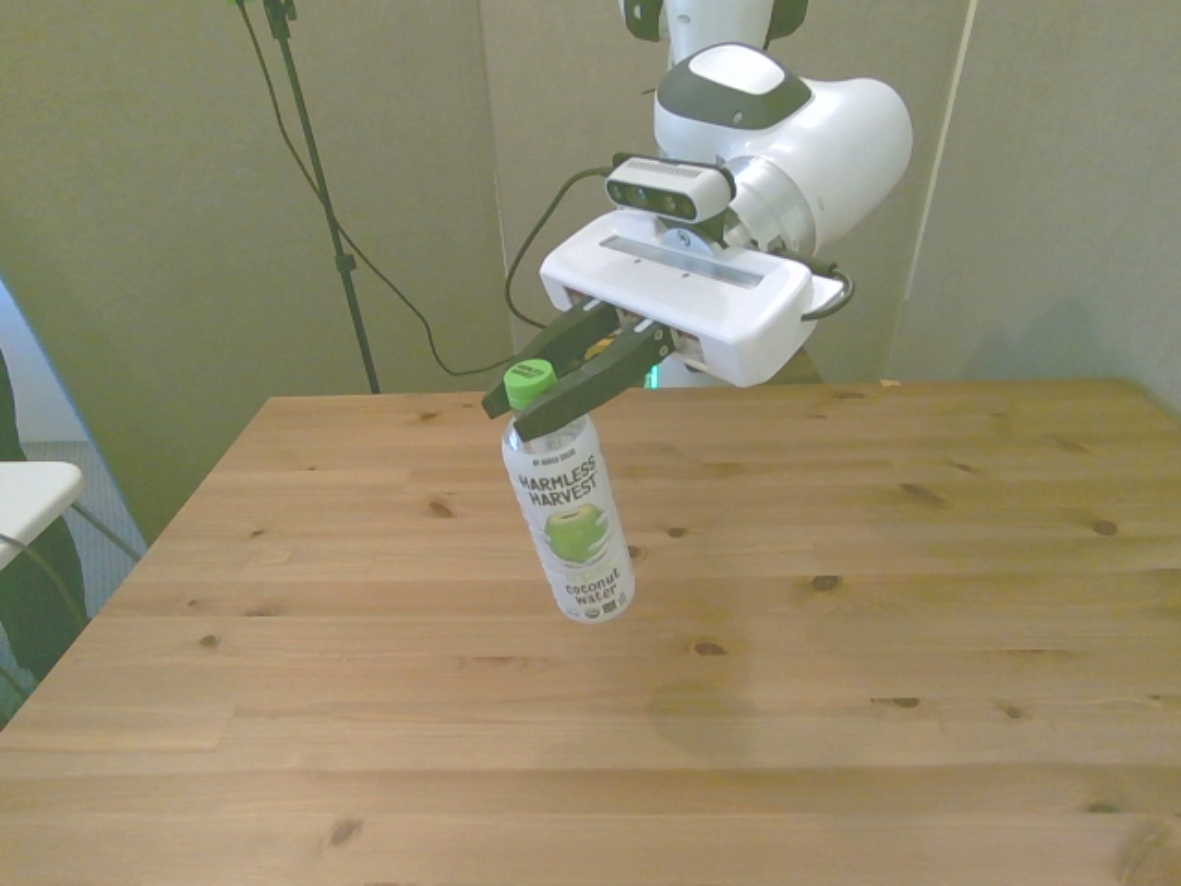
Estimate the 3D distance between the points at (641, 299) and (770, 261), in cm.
7.7
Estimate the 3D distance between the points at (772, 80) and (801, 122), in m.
0.036
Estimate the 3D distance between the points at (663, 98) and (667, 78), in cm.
1.5
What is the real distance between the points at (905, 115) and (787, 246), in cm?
13.7
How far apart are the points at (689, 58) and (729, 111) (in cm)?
6.4
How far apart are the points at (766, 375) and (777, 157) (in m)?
0.158
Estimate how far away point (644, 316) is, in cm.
42.3
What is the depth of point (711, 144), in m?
0.488
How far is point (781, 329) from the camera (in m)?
0.380
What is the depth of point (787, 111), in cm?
47.0
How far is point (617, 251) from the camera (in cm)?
48.2
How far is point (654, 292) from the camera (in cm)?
42.9
